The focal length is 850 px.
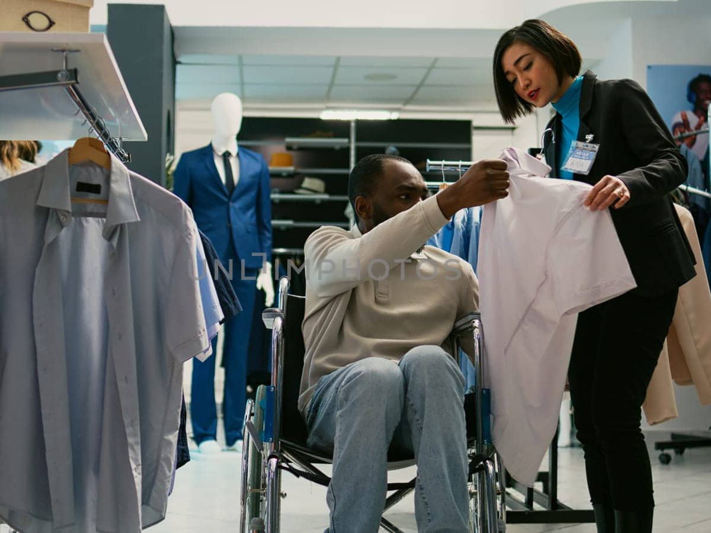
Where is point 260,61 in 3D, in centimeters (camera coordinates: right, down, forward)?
(-74, -161, 662)

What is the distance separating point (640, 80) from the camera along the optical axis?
5.59 meters

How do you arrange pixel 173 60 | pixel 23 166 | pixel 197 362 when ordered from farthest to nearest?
pixel 173 60 → pixel 197 362 → pixel 23 166

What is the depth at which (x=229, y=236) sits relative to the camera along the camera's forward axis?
5.00 metres

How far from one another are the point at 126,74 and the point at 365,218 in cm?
358

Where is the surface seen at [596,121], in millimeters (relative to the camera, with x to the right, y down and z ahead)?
(602, -362, 2144)

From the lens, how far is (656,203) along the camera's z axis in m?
2.09

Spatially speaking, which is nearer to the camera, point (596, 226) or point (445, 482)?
point (445, 482)

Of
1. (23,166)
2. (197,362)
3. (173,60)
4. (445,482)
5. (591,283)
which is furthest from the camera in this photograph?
(173,60)

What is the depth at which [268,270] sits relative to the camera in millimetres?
5213

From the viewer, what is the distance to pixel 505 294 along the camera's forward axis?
2161mm

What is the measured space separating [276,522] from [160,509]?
26 centimetres

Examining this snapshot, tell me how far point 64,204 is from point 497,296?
107cm

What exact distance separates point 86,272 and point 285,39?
4.42 meters

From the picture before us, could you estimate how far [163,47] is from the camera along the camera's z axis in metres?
5.43

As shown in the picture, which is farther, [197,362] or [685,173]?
[197,362]

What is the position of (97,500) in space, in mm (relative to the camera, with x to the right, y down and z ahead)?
(-552, 502, 1797)

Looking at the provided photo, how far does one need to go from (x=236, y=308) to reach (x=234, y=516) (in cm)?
84

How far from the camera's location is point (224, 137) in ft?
16.7

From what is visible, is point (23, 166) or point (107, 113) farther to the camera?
point (23, 166)

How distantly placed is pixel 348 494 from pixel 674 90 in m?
4.67

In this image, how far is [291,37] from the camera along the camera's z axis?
598 cm

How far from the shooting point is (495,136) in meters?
9.14
